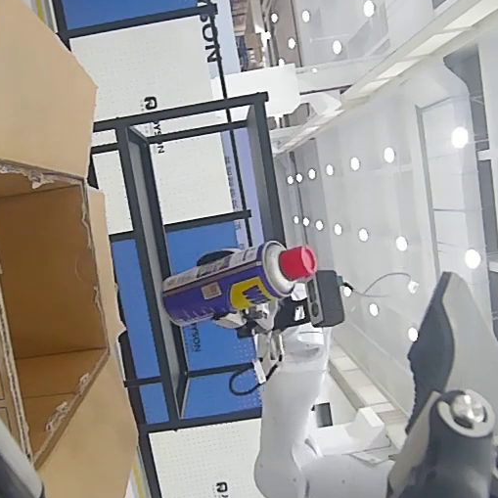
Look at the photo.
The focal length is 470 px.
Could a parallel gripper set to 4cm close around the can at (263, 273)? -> No.
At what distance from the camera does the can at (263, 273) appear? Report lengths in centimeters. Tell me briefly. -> In camera coordinates, the can at (263, 273) has a depth of 49.9cm.
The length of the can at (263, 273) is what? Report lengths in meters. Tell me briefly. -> At its longest, the can at (263, 273) measures roughly 0.186m.
